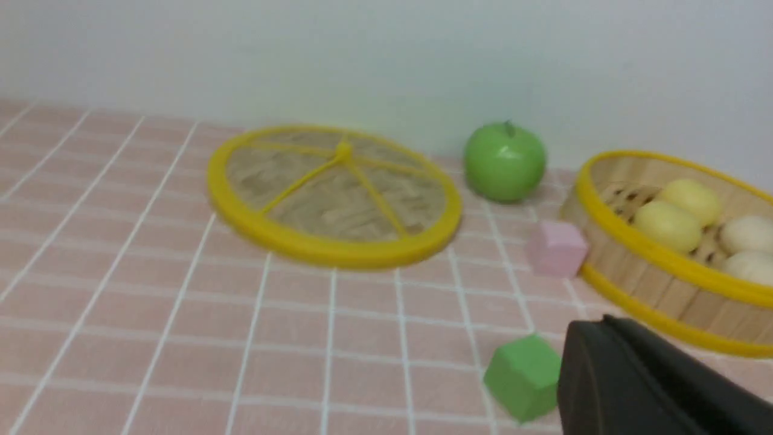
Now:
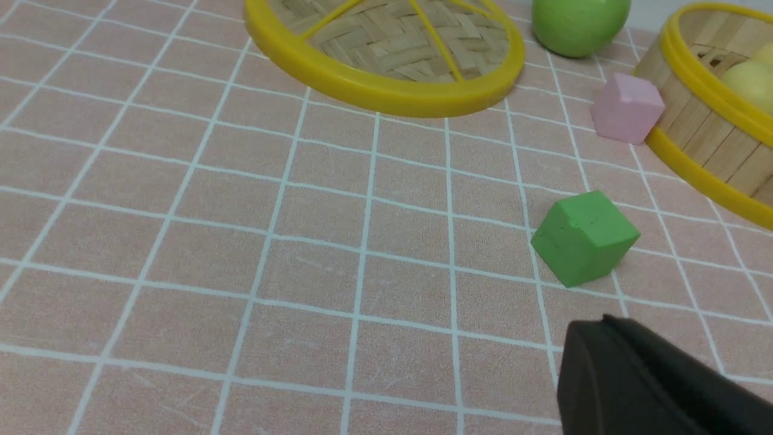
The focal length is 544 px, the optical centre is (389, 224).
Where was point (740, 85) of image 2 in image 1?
[649, 224]
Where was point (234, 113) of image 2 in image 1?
[200, 285]
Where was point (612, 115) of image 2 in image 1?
[544, 254]
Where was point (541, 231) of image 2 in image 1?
[489, 371]
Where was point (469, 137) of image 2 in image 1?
[418, 285]
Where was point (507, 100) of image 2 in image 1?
[451, 246]
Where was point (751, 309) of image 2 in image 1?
hidden
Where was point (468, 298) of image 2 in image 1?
out of view
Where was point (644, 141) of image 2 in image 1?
[576, 275]
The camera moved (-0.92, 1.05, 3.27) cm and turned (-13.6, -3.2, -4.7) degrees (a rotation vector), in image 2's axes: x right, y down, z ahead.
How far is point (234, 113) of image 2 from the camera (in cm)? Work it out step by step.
Same point in image 1: (200, 285)
Lens distortion: small
With the camera's turn undone = (200, 285) rotated by (13.6, 3.2, 4.7) degrees = (234, 141)
Disparity in y = 141 - 113 = 28 px
Pixels from centre = 141 - 224 = -83 px
Depth = (focal length · move down - pixels from centre · move ahead) / disparity = (544 · 1.05 - (-83) · 3.27) / 28 = (571.2 - (-271.41)) / 28 = 842.61 / 28 = 30.1 cm
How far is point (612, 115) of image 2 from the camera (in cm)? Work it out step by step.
Same point in image 1: (544, 254)
Lens distortion: small
With the camera's turn undone = (544, 254) rotated by (13.6, 3.2, 4.7) degrees = (582, 138)
Disparity in x = 582 - 612 = -30 px
Pixels from centre = 582 - 389 = 193 px
Depth = (focal length · move right - pixels from centre · move ahead) / disparity = (544 · (-0.92) - 193 · 3.27) / (-30) = (-500.48 - 631.11) / (-30) = -1131.59 / (-30) = 37.7 cm
